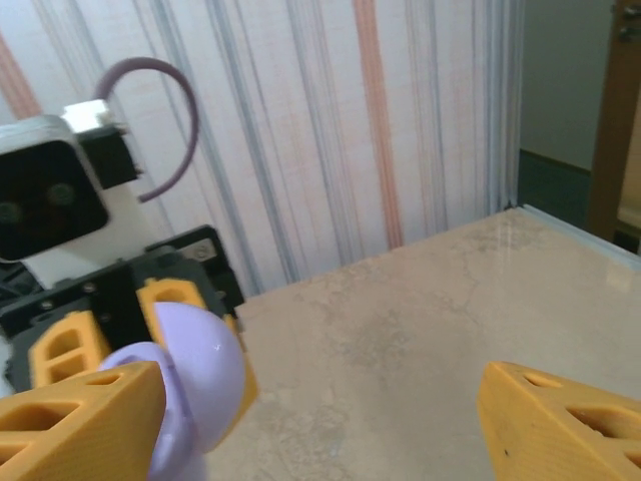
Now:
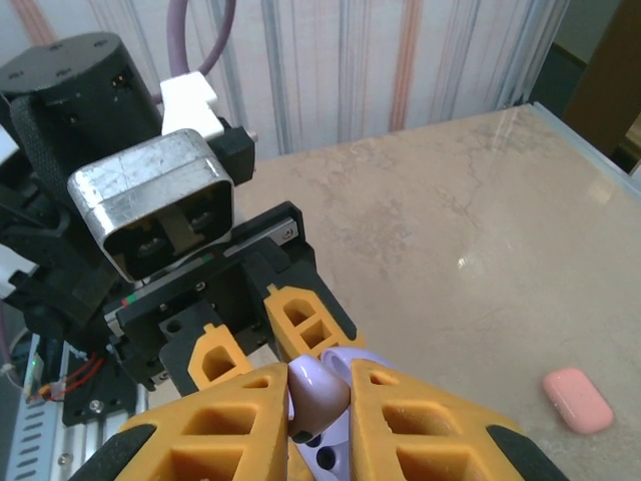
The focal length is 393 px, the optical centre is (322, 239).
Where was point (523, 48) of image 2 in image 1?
[495, 162]
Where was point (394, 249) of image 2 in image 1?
[393, 356]
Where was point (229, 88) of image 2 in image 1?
[234, 230]
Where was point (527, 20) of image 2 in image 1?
[489, 139]
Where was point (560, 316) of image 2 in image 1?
hidden
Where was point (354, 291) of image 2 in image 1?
[353, 403]
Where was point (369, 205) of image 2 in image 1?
[367, 318]
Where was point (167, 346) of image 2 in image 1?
moved
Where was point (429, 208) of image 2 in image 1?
[427, 313]
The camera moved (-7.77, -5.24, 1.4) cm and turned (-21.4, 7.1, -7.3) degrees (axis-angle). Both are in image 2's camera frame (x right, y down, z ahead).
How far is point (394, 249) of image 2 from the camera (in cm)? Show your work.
Same point in image 1: (393, 356)
Lens distortion: small
Without the rotation = (393, 356) rotated by (21.4, -7.1, 7.3) degrees = (336, 210)
Parallax in x = 336 − 394 = -58 px
Pixels from centre = 336 − 322 = 14 px
Depth = (focal length × move right − pixels from centre × move ahead) ÷ parallax = (393 × (-7.77) − 14 × 1.4) ÷ (-58) = (-3053.61 − 19.6) ÷ (-58) = -3073.21 ÷ (-58) = 53.0 cm
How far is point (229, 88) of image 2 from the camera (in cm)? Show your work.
Same point in image 1: (234, 230)
Lens distortion: small
Without the rotation = (234, 230) rotated by (21.4, -7.1, 7.3) degrees = (182, 55)
Parallax in x = 182 − 229 = -47 px
Pixels from centre = 182 − 322 = -140 px
Depth = (focal length × move right − pixels from centre × move ahead) ÷ parallax = (393 × (-7.77) − (-140) × 1.4) ÷ (-47) = (-3053.61 − (-196)) ÷ (-47) = -2857.61 ÷ (-47) = 60.8 cm
